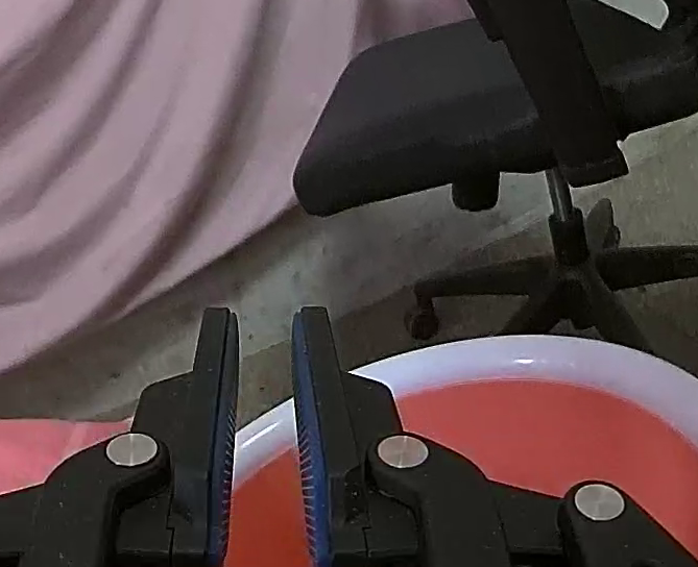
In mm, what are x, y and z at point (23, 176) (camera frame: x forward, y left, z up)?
(966, 543, 166)

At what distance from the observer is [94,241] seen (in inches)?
40.84

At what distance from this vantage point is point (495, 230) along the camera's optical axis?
4.293 feet

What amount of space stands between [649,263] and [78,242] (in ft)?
2.973

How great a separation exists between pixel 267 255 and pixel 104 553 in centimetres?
115.3

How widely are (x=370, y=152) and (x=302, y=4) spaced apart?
51.9cm

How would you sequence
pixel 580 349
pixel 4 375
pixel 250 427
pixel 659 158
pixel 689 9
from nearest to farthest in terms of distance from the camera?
pixel 580 349 < pixel 250 427 < pixel 689 9 < pixel 4 375 < pixel 659 158

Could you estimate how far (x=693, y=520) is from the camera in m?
0.222

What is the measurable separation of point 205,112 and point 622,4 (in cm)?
87.4

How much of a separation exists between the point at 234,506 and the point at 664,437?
20.6 centimetres

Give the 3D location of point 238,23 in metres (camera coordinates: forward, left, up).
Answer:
(0.956, 0.173, 0.415)

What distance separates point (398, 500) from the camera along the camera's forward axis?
0.080 metres

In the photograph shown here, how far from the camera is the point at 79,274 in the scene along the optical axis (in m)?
1.051

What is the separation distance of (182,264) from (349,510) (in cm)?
106.8

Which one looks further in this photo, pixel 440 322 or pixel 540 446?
pixel 440 322

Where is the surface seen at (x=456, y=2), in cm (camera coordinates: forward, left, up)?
(101.6, -19.6, 47.1)

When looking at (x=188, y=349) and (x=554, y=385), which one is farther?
(x=188, y=349)

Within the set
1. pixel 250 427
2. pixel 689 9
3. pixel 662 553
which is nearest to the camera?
pixel 662 553

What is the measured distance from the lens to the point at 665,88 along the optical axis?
50.6cm

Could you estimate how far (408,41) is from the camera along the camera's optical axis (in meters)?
0.901

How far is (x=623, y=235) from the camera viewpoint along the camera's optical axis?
1.136 metres

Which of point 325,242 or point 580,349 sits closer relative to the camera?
point 580,349

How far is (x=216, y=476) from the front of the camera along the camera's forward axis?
0.266ft
